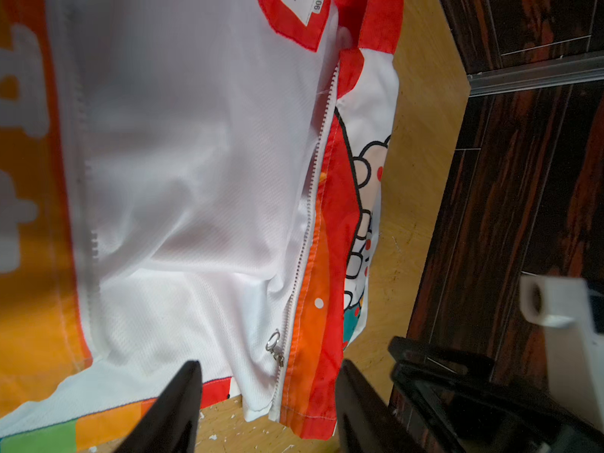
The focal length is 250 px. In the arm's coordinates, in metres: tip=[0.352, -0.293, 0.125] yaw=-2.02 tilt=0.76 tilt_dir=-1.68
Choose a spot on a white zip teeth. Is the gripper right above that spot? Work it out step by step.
White zip teeth: pixel (312, 188)
Spot straight below the gripper: (160, 286)
Gap right in the image: about 0.128 m
Gap up in the image: about 0.054 m
Image right, in the arm's axes = (cos(yaw), sin(yaw)) = (cos(-2.02), sin(-2.02)) = (-0.434, -0.901)
Image up, in the arm's axes = (-sin(yaw), cos(yaw)) = (0.901, -0.434)
Move = gap right * image right + gap up * image up = 0.128 * (-0.434, -0.901) + 0.054 * (0.901, -0.434) = (-0.007, -0.139) m
New position = tip + move = (0.352, -0.293) + (-0.007, -0.139) = (0.345, -0.432) m
Distance to move = sqrt((-0.007)^2 + (-0.139)^2) = 0.139 m
Lined up (within 0.02 m)? 0.139 >= 0.02, so no
